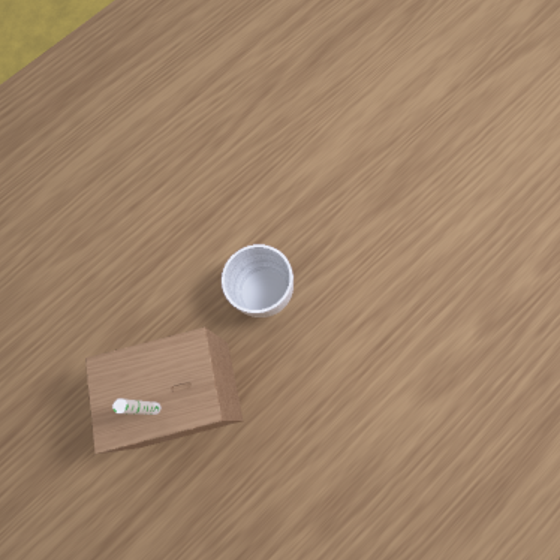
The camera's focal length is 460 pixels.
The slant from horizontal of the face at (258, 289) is 0°.
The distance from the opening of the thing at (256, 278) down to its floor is 4.1 cm.
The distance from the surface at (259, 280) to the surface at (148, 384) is 13.2 cm.
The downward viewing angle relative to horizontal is 72°.
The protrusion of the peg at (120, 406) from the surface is 5.2 cm.
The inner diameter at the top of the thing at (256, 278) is 5.2 cm.
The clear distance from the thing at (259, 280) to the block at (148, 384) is 2.6 cm.
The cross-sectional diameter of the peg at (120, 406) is 0.8 cm.
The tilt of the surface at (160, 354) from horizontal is 0°.
